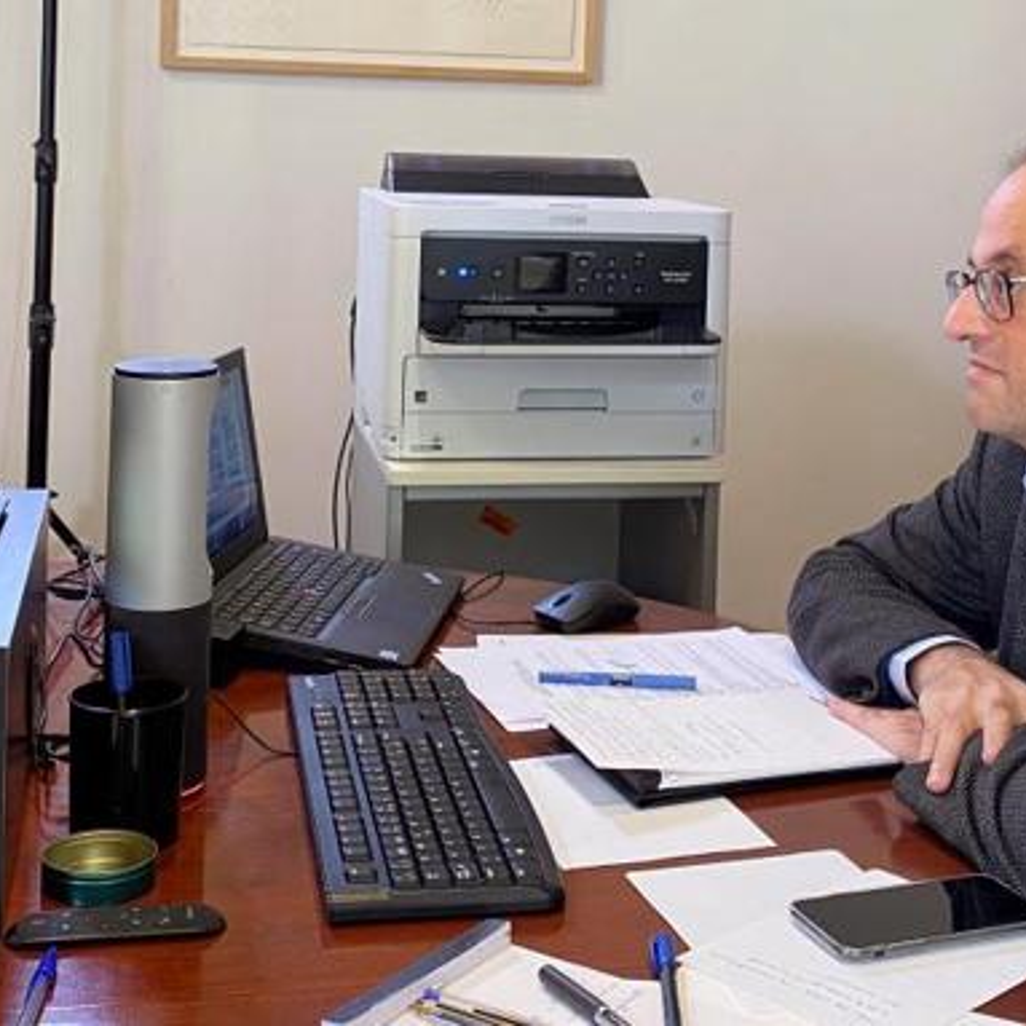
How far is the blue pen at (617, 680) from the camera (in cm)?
165.3
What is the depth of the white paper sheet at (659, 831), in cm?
135.0
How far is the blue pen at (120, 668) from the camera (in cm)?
126.2
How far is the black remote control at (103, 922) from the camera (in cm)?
112.5
